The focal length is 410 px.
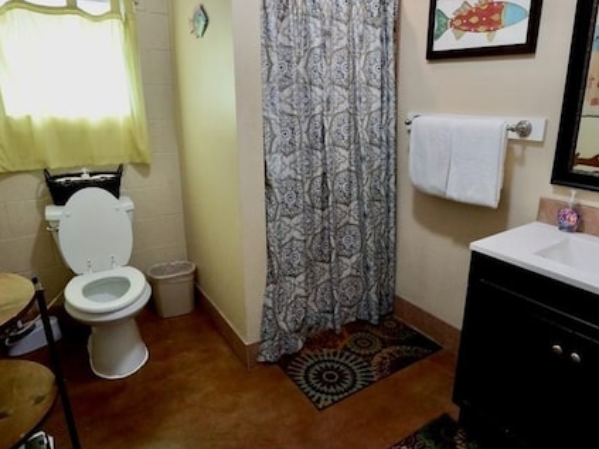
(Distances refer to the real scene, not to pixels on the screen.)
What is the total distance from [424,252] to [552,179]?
2.76 feet

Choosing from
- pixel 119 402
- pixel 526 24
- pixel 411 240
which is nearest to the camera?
pixel 526 24

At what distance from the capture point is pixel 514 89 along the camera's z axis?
65.9 inches

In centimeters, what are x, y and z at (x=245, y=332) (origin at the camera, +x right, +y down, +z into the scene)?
(-27, 56, 217)

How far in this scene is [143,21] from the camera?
2447mm

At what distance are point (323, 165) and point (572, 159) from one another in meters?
1.14

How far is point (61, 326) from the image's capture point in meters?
2.57

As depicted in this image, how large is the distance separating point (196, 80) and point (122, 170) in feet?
2.43

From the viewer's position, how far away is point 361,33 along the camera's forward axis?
2.05 metres

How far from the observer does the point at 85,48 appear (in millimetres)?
2323

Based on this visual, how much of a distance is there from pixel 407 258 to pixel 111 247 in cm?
169

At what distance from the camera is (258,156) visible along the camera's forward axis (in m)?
1.94

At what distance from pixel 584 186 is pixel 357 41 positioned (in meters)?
1.26

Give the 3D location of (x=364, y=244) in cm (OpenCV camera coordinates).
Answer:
(39, 11, 237)

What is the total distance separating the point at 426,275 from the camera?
7.54 feet

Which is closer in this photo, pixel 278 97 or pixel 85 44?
pixel 278 97

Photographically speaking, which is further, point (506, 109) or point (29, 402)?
point (506, 109)

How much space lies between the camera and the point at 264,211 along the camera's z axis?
6.66 feet

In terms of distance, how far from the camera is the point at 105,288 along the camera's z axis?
2347mm

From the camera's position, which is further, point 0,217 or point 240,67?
point 0,217

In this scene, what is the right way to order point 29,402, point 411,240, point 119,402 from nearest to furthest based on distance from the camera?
point 29,402
point 119,402
point 411,240

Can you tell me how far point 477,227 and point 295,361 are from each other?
118cm

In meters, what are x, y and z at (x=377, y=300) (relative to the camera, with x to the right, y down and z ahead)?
(0.48, 0.46, 2.46)
